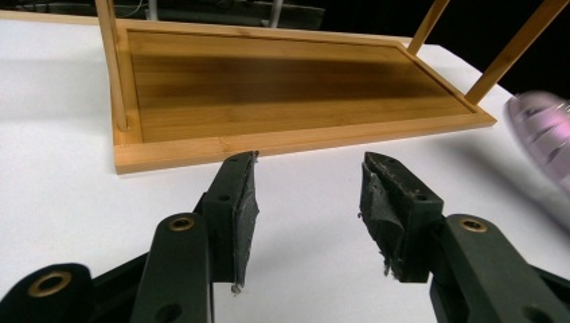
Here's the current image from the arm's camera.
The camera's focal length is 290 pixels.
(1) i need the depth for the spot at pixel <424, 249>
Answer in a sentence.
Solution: The picture puts the spot at pixel <424, 249> at a depth of 7.9 cm.
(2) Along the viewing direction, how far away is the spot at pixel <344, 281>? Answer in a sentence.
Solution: From the lens, the spot at pixel <344, 281> is about 19.4 cm away.
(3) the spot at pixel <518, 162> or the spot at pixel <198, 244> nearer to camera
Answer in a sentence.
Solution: In the comparison between the spot at pixel <518, 162> and the spot at pixel <198, 244>, the closer to the camera is the spot at pixel <198, 244>.
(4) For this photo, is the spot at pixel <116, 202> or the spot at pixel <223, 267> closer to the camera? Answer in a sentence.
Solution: Of the spot at pixel <116, 202> and the spot at pixel <223, 267>, the lower depth value goes to the spot at pixel <223, 267>.
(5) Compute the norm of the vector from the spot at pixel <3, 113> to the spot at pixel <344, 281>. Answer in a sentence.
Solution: Between the spot at pixel <3, 113> and the spot at pixel <344, 281>, the distance is 27.6 cm.
